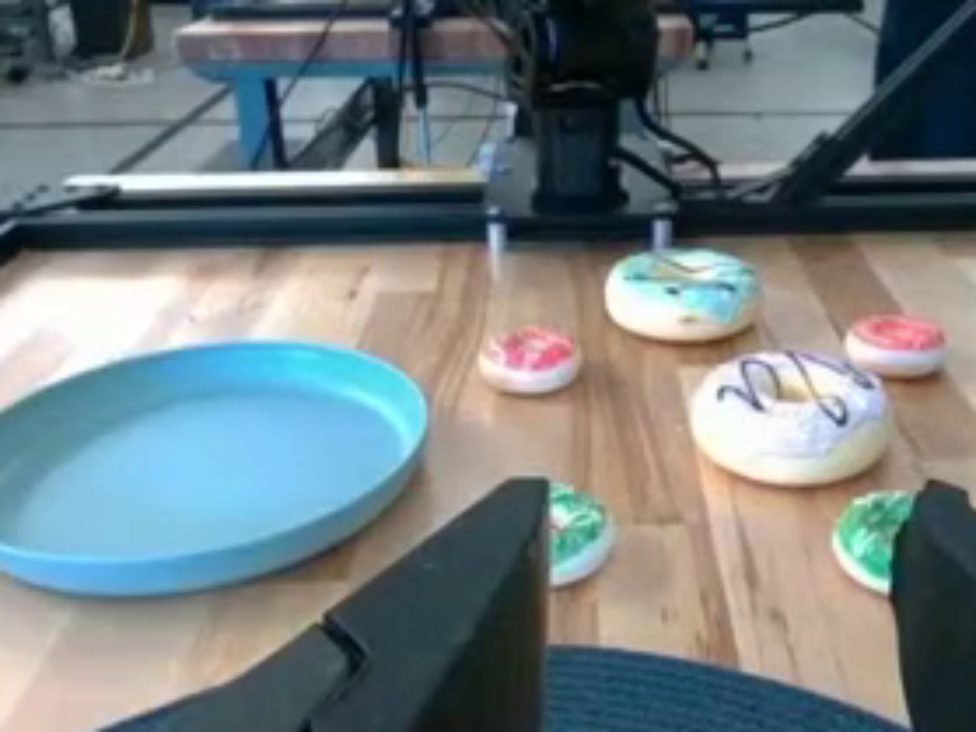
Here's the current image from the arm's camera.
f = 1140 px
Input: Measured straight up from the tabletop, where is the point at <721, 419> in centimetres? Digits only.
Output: 2.2
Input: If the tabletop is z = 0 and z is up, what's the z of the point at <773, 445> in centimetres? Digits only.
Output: 2.0
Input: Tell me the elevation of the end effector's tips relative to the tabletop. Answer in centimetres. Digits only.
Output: 18.3
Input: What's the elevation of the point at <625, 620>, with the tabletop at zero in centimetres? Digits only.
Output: 0.0
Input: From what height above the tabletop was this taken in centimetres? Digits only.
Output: 24.5
